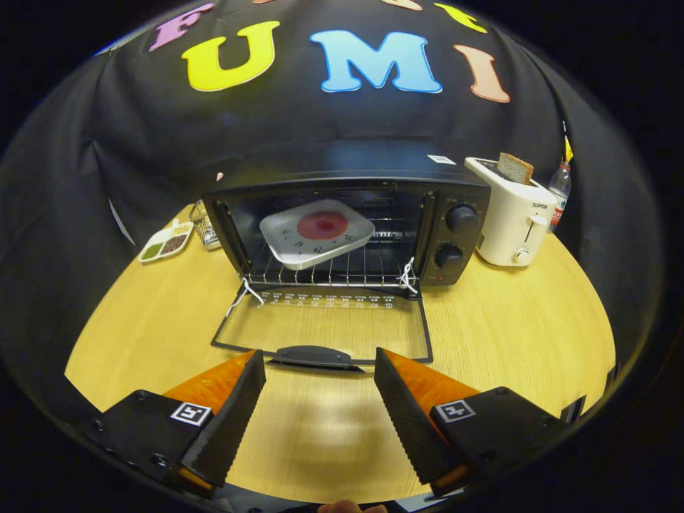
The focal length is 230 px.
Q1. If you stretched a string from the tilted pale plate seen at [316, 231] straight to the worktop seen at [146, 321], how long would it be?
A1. ~33.8 centimetres

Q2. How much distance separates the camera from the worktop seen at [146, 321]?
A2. The camera is 25.8 centimetres from the worktop seen at [146, 321].

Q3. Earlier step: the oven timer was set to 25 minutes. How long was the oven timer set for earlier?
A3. 25 minutes

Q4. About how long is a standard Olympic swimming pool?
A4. A standard Olympic swimming pool is 50 metres long.

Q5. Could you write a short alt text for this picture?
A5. A fisheye view of a two-jawed gripper facing an open toaster oven with a tray inside, on a wooden table beside a white toaster.

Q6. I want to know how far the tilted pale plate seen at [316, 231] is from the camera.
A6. Roughly 34.5 centimetres from the viewpoint.

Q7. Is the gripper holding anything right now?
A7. No, its jaws are empty

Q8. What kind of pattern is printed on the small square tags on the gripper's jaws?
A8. Black-and-white blocky marker pattern

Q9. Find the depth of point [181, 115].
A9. It's 40.9 centimetres away.

